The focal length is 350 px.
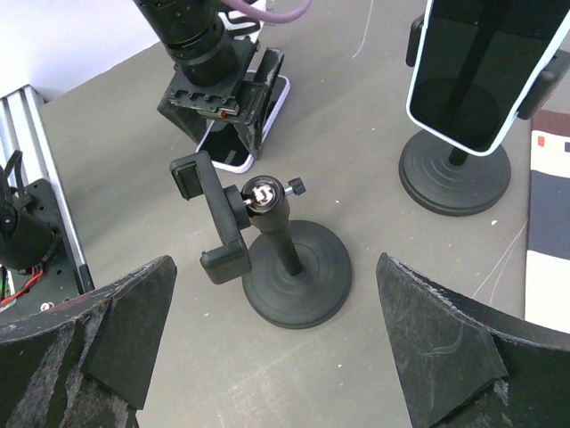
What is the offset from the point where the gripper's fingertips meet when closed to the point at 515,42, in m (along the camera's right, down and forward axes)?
(0.131, -0.116, 0.041)

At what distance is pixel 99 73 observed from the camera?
601 mm

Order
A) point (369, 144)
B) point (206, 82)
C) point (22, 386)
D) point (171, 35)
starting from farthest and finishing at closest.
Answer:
1. point (369, 144)
2. point (206, 82)
3. point (171, 35)
4. point (22, 386)

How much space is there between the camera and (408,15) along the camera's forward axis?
1.616ft

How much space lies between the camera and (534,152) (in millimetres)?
374

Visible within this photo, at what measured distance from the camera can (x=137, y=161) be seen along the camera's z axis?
0.461 meters

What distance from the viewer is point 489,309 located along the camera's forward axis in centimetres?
9.1

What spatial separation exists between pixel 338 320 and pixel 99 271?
0.278 meters

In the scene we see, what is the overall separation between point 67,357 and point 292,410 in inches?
11.15

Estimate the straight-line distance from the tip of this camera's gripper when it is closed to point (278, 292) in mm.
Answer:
206

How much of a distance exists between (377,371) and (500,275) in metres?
0.149

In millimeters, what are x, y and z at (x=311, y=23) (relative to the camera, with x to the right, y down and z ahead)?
(39, -289, 518)

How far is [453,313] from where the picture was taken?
0.087 m

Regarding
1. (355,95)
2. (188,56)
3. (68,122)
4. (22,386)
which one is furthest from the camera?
(68,122)

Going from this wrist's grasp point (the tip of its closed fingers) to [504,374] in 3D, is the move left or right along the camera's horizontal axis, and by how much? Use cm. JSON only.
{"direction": "right", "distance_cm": 4.5}

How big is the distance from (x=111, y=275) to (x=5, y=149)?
0.296 m

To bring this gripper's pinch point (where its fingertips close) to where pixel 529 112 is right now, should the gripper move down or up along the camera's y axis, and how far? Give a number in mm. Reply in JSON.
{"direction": "up", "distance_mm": 85}

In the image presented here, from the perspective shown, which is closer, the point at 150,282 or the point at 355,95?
the point at 150,282

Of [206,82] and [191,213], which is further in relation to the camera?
[191,213]

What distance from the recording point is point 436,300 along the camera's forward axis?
0.096m

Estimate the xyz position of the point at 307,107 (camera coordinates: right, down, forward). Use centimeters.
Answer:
(3.0, -14.2, 45.3)

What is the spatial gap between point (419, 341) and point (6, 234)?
1.332ft

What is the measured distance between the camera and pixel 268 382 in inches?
12.80

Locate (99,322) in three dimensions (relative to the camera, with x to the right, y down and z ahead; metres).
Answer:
(-0.047, 0.027, 0.087)

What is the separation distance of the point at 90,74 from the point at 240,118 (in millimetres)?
405

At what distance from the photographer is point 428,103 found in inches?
10.41
